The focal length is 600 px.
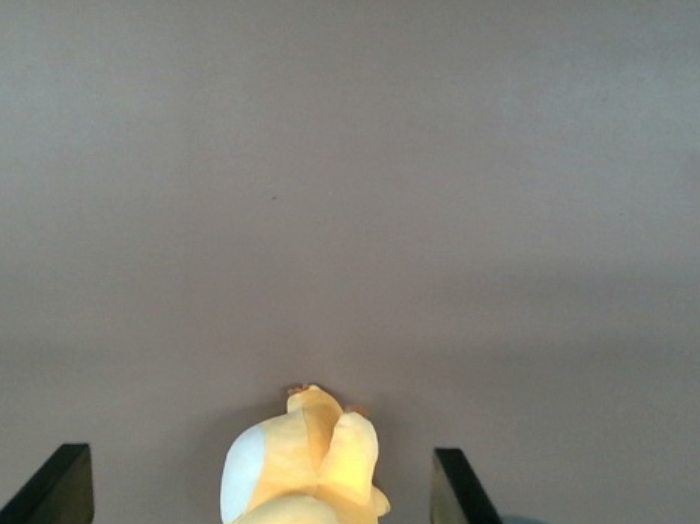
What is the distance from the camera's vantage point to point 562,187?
0.540m

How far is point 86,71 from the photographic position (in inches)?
19.85

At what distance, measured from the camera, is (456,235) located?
0.541m

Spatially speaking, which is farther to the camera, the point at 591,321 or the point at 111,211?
the point at 591,321

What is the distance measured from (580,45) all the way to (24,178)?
1.651 ft

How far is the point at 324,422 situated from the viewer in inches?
20.29

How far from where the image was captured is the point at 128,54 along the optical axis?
1.651 feet

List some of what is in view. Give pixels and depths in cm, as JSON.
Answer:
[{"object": "yellow plush toy", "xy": [302, 515], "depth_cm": 41.3}]

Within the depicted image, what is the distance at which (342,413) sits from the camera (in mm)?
559

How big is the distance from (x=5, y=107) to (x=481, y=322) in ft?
1.538

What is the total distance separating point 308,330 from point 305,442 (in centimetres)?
10.6

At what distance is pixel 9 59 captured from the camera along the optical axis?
50.1 cm

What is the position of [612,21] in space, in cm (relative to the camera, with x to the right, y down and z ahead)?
(22.4, -20.7, 52.3)

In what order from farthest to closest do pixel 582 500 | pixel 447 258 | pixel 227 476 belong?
pixel 582 500 > pixel 447 258 > pixel 227 476

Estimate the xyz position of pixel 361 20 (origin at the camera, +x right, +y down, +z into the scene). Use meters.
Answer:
(0.010, -0.209, 0.509)

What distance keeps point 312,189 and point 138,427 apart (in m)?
0.277

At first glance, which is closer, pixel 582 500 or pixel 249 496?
pixel 249 496

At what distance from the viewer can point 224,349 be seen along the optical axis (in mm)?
545
